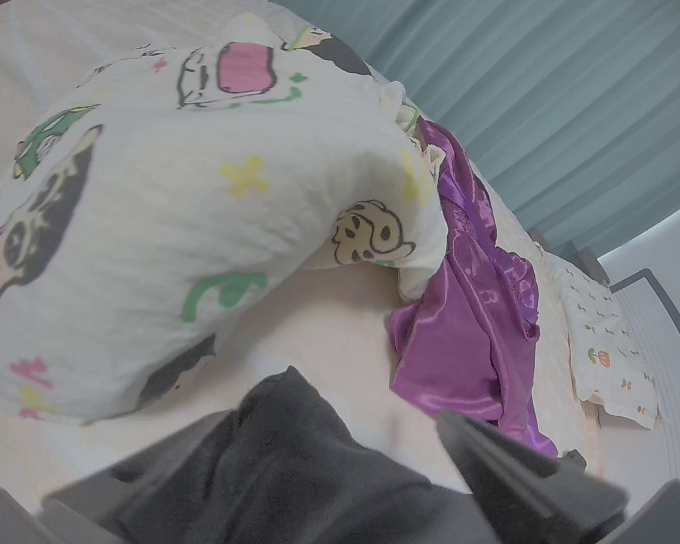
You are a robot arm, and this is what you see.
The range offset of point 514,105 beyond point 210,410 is 852 millimeters.
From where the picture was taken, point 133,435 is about 60 millimeters away.
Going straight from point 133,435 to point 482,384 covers 179 millimeters.
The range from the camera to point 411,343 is 127 millimeters.
